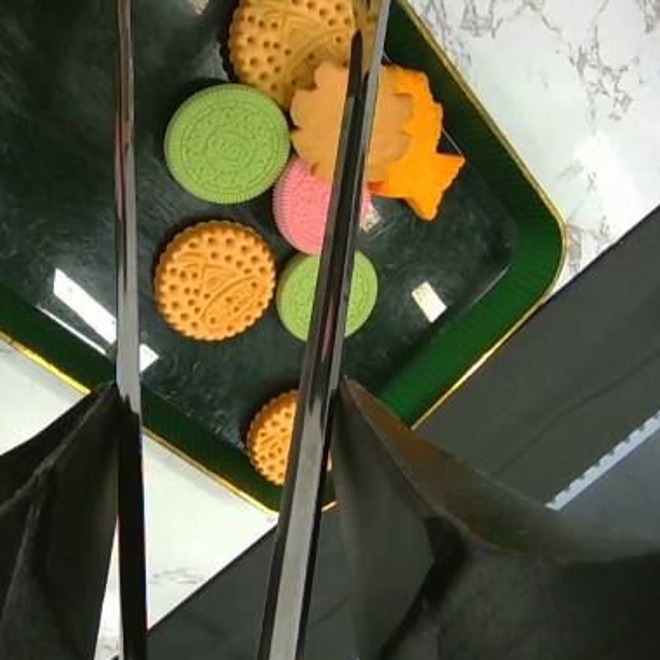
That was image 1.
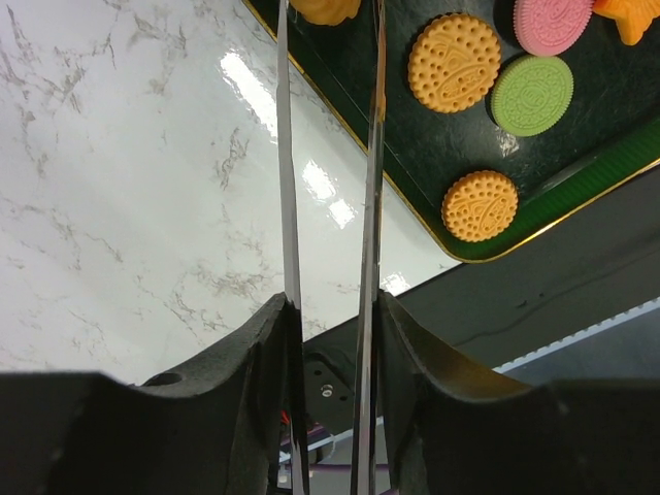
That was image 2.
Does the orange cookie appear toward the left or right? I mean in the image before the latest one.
left
